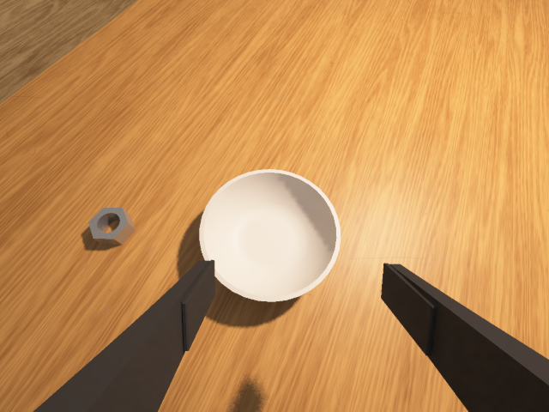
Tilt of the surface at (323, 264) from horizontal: 63 deg
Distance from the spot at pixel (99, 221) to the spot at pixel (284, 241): 0.14 m
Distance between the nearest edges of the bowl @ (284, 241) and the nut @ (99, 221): 0.06 m
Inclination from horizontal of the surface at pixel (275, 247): 0 deg
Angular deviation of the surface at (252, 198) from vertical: 44 deg
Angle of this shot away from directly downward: 27 deg
